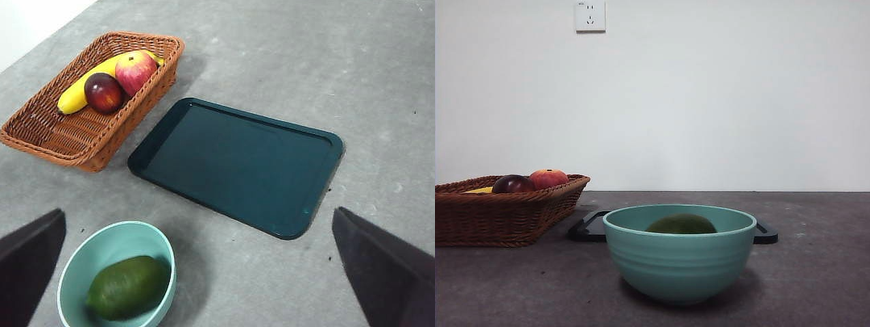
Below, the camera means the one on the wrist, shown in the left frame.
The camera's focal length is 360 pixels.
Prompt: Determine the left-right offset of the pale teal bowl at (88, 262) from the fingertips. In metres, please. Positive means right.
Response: -0.119

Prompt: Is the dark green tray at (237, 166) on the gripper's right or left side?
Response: right

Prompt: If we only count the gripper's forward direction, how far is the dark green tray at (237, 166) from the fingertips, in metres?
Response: 0.333

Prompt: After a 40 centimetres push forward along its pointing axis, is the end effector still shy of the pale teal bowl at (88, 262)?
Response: no

